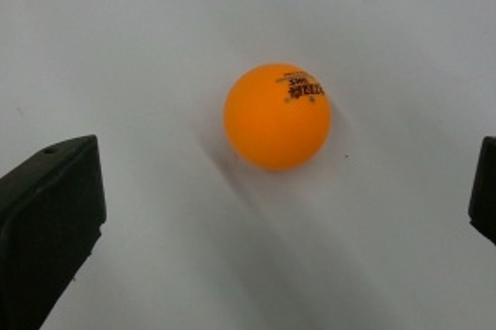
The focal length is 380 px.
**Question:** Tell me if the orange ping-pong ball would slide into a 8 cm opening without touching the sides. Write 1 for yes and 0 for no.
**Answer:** 1

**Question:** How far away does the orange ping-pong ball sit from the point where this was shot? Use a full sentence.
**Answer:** Relative to the camera, the orange ping-pong ball sits at a depth of 12.5 cm.

